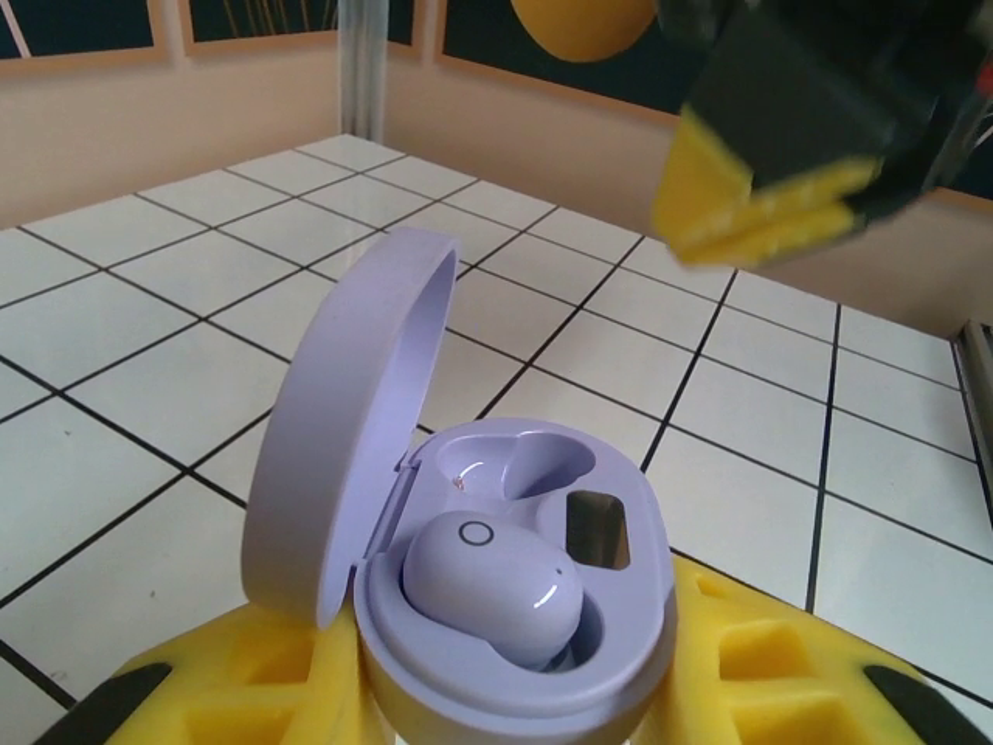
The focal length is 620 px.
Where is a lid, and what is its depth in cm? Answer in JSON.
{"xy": [352, 391], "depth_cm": 5.5}
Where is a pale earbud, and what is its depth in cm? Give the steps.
Pixel: (481, 575)
Edges: (413, 539), (578, 626)
Size in the image = sqrt((578 - 413)**2 + (626 - 539)**2) = 187 px
Real size ~ 2.1 cm
Depth = focal length * real size / size in the image = 620 * 2.1 / 187 = 7.0 cm
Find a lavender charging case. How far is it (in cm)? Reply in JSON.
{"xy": [339, 503], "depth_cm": 5.6}
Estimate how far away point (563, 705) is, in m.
0.060
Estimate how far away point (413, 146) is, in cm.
79.4
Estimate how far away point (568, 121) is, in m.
0.692
